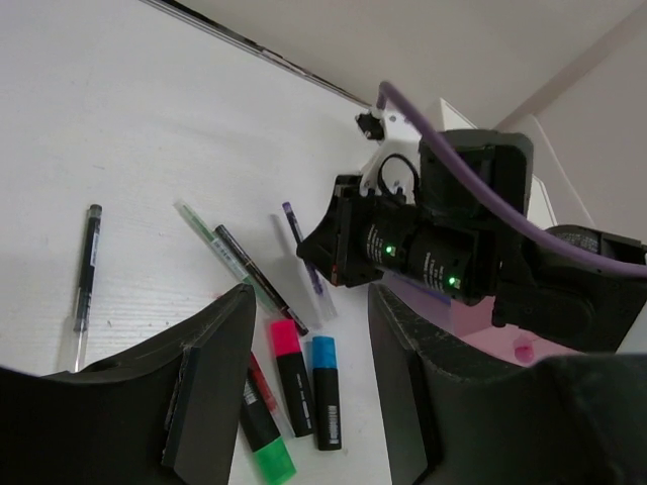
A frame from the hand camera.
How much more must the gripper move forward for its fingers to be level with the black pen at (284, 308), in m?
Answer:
around 0.122 m
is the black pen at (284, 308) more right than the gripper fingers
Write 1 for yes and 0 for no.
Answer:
0
